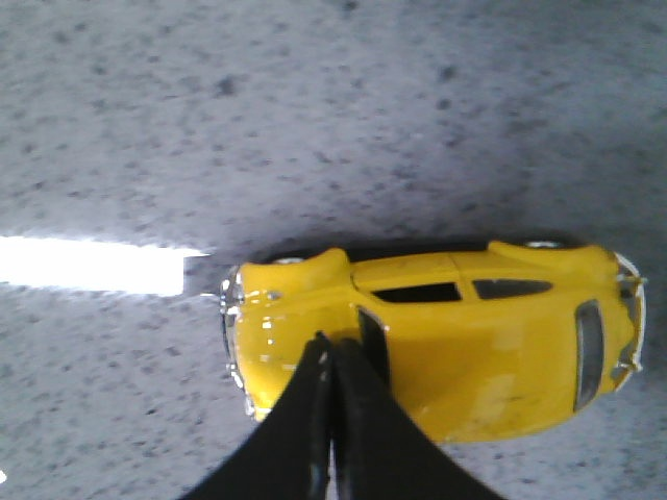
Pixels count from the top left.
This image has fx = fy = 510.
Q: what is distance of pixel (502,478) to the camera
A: 157 mm
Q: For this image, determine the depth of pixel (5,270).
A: 146 mm
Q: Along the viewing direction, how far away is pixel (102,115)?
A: 139 mm
